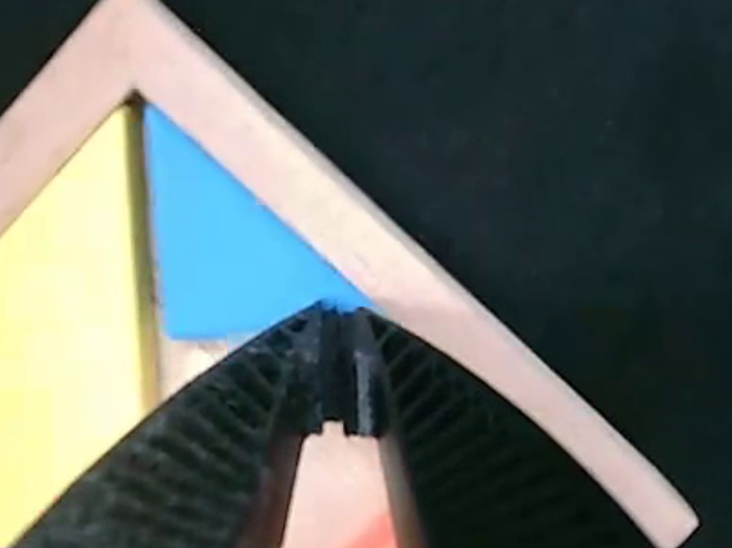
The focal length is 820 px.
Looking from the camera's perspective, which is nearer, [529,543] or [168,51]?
[529,543]

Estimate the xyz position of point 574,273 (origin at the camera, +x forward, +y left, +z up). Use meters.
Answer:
(0.131, -0.033, 0.000)

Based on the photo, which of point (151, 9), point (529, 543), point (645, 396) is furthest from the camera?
point (645, 396)

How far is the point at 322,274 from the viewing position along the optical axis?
12.8 cm

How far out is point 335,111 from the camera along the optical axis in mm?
125

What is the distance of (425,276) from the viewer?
12.6cm

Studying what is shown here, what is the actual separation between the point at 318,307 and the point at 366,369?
1.5 cm

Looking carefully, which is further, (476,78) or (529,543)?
(476,78)

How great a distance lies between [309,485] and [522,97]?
73mm

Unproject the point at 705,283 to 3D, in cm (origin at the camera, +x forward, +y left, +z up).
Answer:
(13.1, -5.4, -0.2)

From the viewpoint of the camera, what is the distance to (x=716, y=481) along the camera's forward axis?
0.465ft

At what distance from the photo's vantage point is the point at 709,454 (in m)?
0.140

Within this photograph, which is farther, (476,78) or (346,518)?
(346,518)

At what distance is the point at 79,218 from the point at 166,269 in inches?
0.58

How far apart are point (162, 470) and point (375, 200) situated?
0.052 m

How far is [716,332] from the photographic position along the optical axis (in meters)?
0.134

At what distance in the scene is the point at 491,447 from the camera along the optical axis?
9.9cm

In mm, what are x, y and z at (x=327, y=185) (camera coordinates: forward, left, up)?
(123, 6, 13)

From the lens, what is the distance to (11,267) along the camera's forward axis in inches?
5.01

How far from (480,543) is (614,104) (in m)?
0.070

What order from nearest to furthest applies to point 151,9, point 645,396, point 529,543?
1. point 529,543
2. point 151,9
3. point 645,396

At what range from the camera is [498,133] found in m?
0.124
